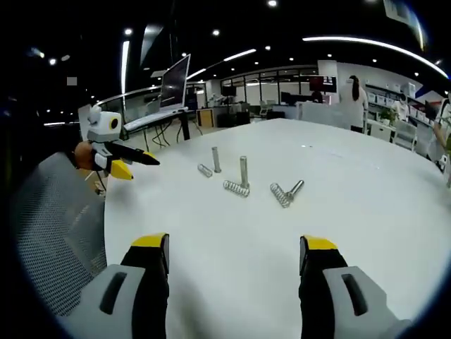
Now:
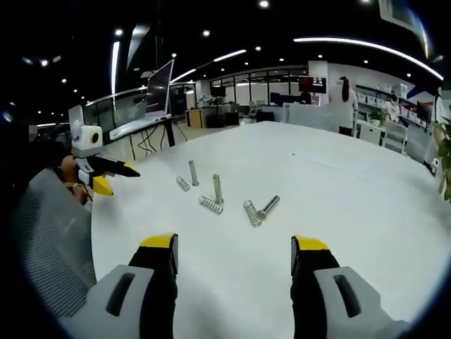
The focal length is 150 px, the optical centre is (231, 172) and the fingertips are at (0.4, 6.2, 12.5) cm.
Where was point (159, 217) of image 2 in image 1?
[179, 204]
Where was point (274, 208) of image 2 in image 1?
[300, 190]
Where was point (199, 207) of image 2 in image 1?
[224, 191]
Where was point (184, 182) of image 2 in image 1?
[206, 169]
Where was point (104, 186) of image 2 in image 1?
[124, 169]
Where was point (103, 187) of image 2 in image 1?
[122, 170]
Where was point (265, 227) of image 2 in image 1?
[293, 208]
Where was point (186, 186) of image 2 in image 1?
[208, 172]
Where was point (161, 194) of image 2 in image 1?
[182, 181]
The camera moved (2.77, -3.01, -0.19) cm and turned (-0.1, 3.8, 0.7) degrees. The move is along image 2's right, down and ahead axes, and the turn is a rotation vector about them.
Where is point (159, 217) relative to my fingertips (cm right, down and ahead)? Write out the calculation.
In image 1: (179, 204)
Lens distortion: too large to triangulate
Estimated depth ≈ 24.3 cm
Right of the camera ≈ -13.1 cm
Down from the camera ≈ 8.1 cm
From the fingertips = (right, down, depth) − fingertips = (-13.1, 8.1, 24.3) − (0.4, 6.2, 12.5) = (-13.5, 1.9, 11.8) cm
Is that point where the fingertips would close? no
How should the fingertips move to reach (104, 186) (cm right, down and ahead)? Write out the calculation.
In image 1: (124, 169)
Lens distortion: too large to triangulate
Estimated depth ≈ 20.4 cm
Right of the camera ≈ -23.6 cm
Down from the camera ≈ 2.5 cm
From the fingertips = (right, down, depth) − fingertips = (-23.6, 2.5, 20.4) − (0.4, 6.2, 12.5) = (-24.0, -3.7, 7.9) cm
Is that point where the fingertips would close? no
